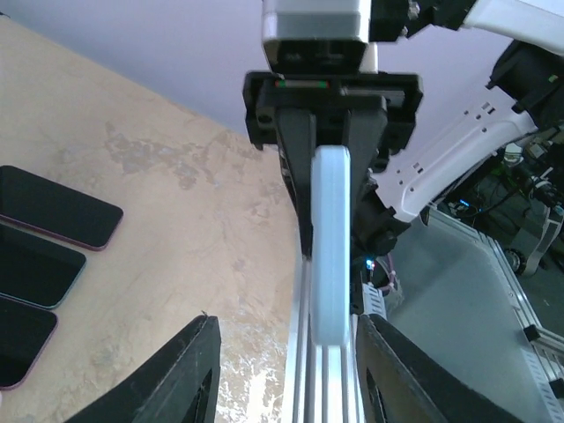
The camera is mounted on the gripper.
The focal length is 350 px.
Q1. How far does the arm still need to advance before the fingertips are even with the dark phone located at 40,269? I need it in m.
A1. 0.216

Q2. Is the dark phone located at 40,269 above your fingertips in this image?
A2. yes

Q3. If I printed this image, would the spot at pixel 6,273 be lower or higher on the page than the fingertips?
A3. higher

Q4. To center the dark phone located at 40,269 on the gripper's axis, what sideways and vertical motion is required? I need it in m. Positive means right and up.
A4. (-0.252, -0.131)

